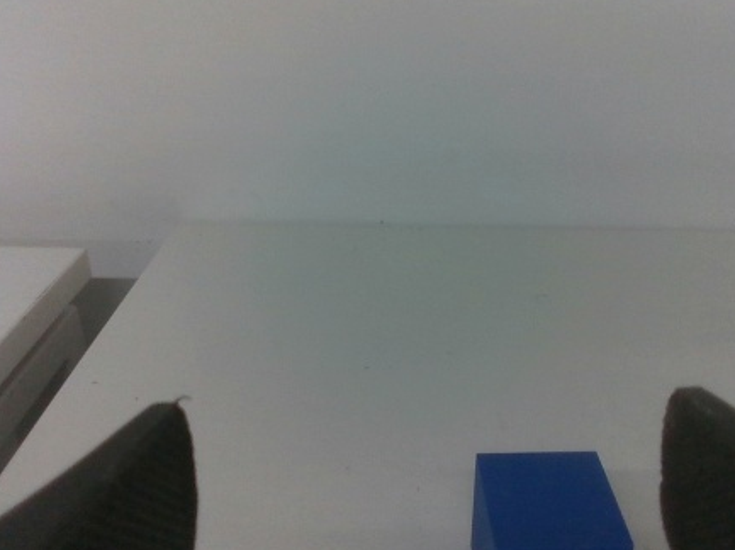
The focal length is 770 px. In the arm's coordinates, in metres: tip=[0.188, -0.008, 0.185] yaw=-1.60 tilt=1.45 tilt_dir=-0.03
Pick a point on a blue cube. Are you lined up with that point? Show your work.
Blue cube: pixel (550, 505)
Going straight down, the gripper lands: below the image
Error right in the image ≈ 0.058 m
Error up in the image ≈ 0.122 m
Image right, in the arm's axes = (cos(yaw), sin(yaw)) = (cos(-1.60), sin(-1.60)) = (-0.029, -1.000)
Image up, in the arm's axes = (-sin(yaw), cos(yaw)) = (1.000, -0.029)
Move = error right × image right + error up × image up = 0.058 × (-0.029, -1.000) + 0.122 × (1.000, -0.029) = (0.120, -0.062) m
Goal = tip + move = (0.188, -0.008) + (0.120, -0.062) = (0.308, -0.070) m
Length of the move = √(0.120² + (-0.062)²) = 0.135 m
Lined up (within 0.02 m)? 0.135 ≥ 0.02, so no
